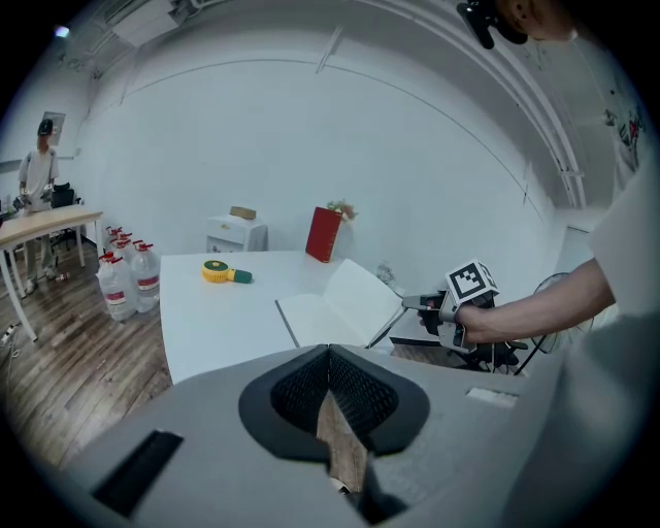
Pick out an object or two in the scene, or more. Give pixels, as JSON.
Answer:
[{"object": "water bottles", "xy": [129, 281]}]

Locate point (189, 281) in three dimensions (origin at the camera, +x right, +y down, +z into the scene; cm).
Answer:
(-38.9, 4.8, 34.3)

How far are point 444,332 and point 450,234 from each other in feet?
4.114

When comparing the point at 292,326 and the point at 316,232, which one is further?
the point at 316,232

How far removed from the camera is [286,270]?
609mm

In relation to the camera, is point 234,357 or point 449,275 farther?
point 449,275

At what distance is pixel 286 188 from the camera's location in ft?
3.223

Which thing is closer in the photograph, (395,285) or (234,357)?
(234,357)

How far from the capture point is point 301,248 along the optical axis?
1.116m

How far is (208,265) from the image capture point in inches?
14.75

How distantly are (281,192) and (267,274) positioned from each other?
713mm

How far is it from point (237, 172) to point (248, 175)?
8.9 centimetres

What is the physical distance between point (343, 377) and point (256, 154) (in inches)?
50.10

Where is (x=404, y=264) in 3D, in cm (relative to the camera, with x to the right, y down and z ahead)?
(60.8, 0.7, 119.5)

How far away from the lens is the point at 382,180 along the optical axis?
989 mm

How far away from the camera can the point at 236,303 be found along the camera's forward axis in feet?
1.119

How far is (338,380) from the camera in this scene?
0.087 m

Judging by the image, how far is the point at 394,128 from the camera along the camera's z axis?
33.93 inches
